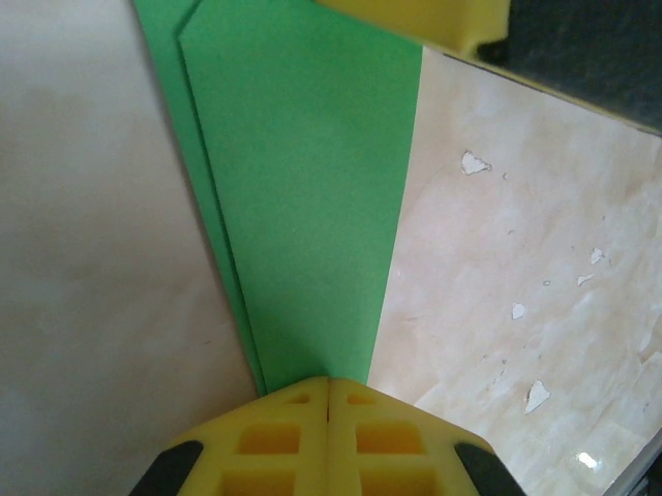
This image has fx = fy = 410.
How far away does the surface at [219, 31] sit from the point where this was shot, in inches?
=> The camera is 2.5 inches from the surface at [219, 31].
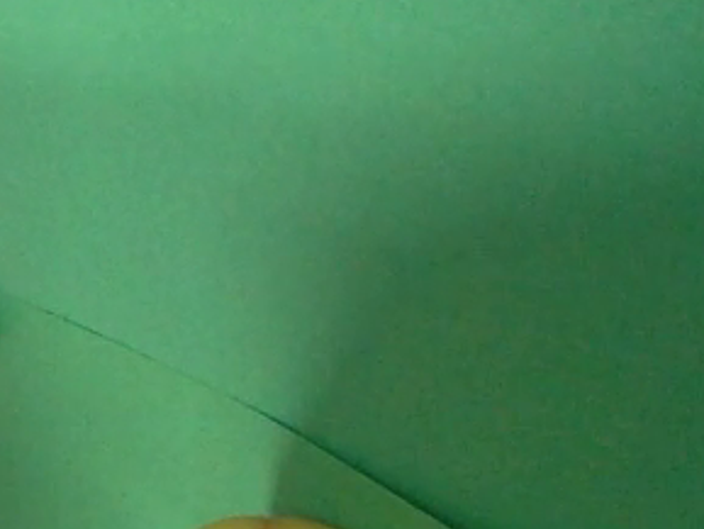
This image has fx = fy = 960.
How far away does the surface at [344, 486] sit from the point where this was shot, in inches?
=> The camera is 3.4 inches from the surface at [344, 486].
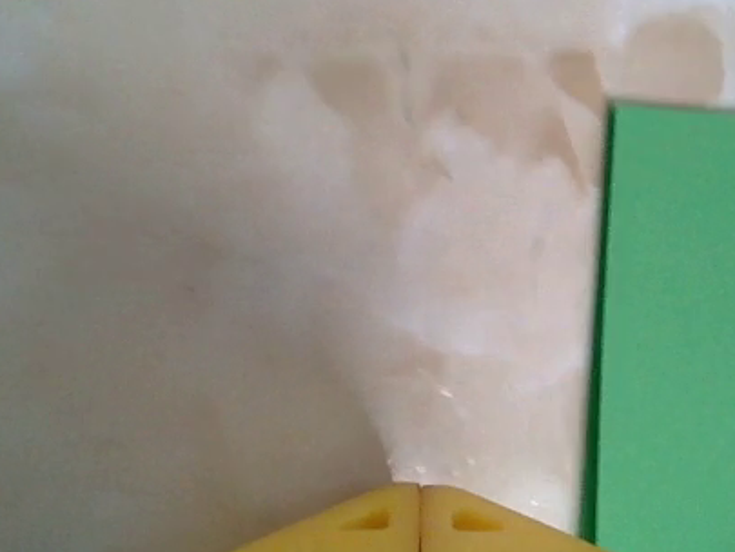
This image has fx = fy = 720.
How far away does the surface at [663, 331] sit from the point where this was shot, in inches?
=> The camera is 4.7 inches from the surface at [663, 331].
